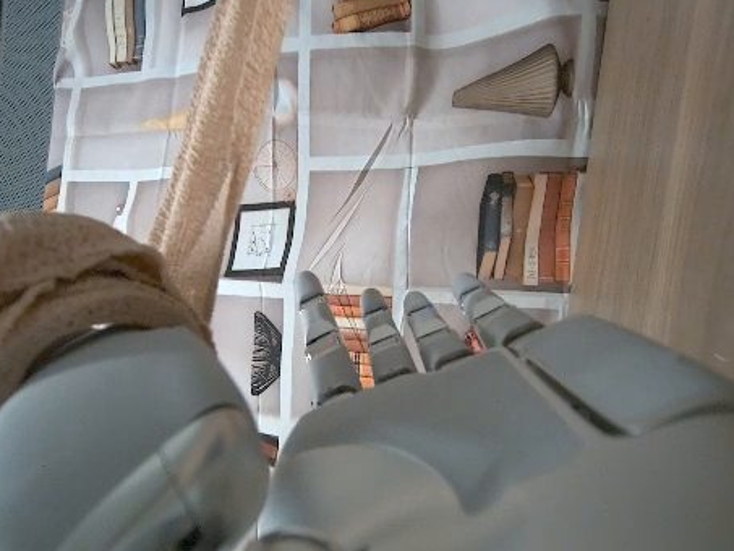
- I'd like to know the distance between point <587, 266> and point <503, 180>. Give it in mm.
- 133 millimetres
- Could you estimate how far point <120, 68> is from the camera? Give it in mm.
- 608 millimetres
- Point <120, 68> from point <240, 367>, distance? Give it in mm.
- 525 millimetres
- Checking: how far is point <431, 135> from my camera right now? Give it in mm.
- 497 millimetres
